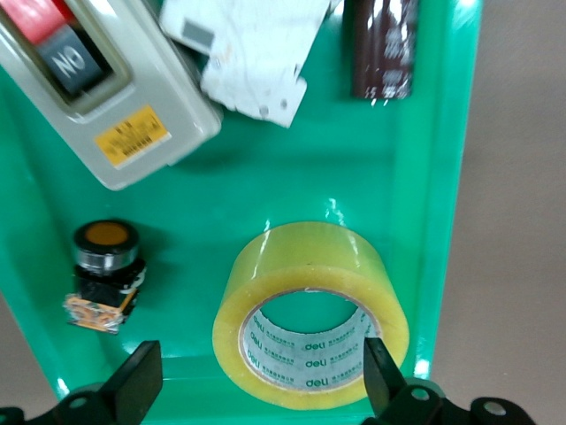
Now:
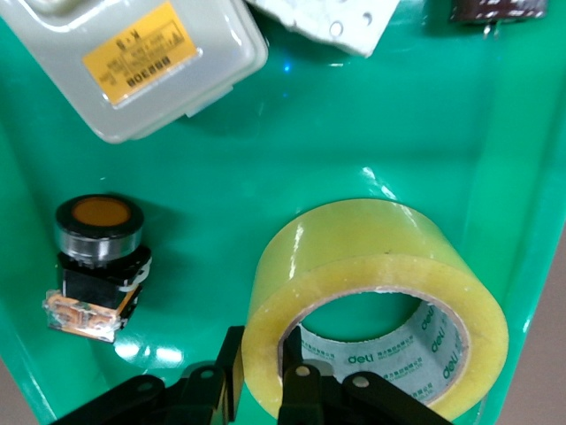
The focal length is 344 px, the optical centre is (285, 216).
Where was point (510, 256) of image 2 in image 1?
[421, 262]
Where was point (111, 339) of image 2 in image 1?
[116, 331]
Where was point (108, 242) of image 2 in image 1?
[112, 256]
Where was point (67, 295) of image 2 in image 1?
[82, 297]
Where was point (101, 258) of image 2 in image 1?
[107, 268]
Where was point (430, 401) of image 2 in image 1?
[360, 375]
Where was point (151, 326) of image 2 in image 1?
[148, 322]
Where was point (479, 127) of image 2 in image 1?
[390, 164]
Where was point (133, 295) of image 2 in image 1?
[132, 296]
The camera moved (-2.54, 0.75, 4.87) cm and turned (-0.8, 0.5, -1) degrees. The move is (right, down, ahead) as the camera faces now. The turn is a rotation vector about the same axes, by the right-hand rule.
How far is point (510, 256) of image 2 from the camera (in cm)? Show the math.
In image 1: (421, 262)
Lens distortion: small
Corrected for the turn = (421, 262) rotated by (0.8, -0.5, 1) degrees = (417, 259)
Shift in x = 417 − 510 = -93 px
Pixels from centre = 417 − 285 = 132 px
Depth = (focal length × move right − pixels from centre × move ahead) / shift = (344 × (-2.54) − 132 × 4.87) / (-93) = (-873.76 − 642.84) / (-93) = -1516.6 / (-93) = 16.3 cm
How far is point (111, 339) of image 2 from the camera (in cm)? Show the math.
In image 1: (116, 331)
Lens distortion: small
Corrected for the turn = (116, 331) rotated by (0.8, -0.5, 1) degrees = (111, 323)
Shift in y = 323 − 339 = -16 px
Pixels from centre = 323 − 216 = 107 px
Depth = (focal length × move down − pixels from centre × move ahead) / shift = (344 × 0.75 − 107 × 4.87) / (-16) = (258 − 521.09) / (-16) = -263.09 / (-16) = 16.4 cm
